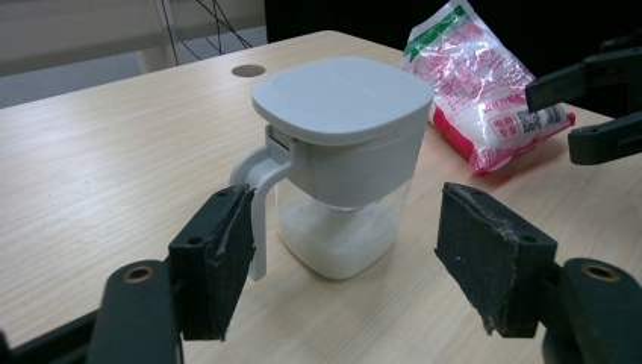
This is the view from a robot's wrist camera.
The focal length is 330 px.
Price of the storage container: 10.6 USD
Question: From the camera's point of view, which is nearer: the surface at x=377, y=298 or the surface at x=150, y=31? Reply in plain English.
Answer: The surface at x=377, y=298 is nearer.

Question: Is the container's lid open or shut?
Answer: The container's lid is shut.

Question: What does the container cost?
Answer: The storage container costs 10.6 USD.

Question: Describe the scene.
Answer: A clear container with a grey lid and handle stands on a light wooden table, with some white granular material inside. Behind it lies a pink and white plastic bag with a green patch. Black gripper fingers reach in from the edges of the photo.

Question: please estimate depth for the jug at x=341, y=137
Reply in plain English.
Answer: Close to 5.4 inches.

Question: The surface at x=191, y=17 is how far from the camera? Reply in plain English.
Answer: It's 60.8 inches away.

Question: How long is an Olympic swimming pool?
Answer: 50 metres

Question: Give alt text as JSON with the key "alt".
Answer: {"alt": "Grey-lidded container of white granules on a wooden table, between black gripper fingers, with a pink and white bag behind"}

